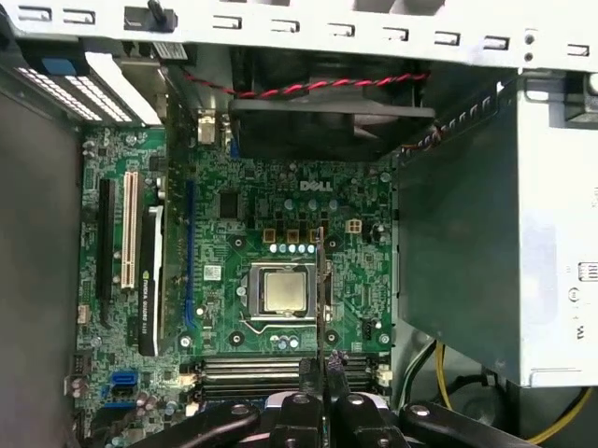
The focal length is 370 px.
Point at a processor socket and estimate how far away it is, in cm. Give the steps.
Pixel: (278, 288)
Endpoints: (278, 262), (278, 320)
Size in the image = 320 − 262 = 58 px
Physical size ≈ 4.5 cm
Depth = focal length × physical size / size in the image = 370 × 4.5 / 58 = 28.7 cm
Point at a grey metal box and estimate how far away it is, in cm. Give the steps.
Pixel: (499, 201)
Endpoints: (498, 111), (498, 371)
Size in the image = 371 − 111 = 260 px
Physical size ≈ 12.7 cm
Depth = focal length × physical size / size in the image = 370 × 12.7 / 260 = 18.1 cm
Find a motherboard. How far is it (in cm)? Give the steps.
Pixel: (202, 275)
Endpoints: (79, 271), (391, 294)
Size in the image = √((391 − 79)² + (294 − 271)²) = 313 px
Physical size ≈ 24.3 cm
Depth = focal length × physical size / size in the image = 370 × 24.3 / 313 = 28.7 cm
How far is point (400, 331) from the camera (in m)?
0.312
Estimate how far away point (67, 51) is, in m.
0.152
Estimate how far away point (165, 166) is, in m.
0.219
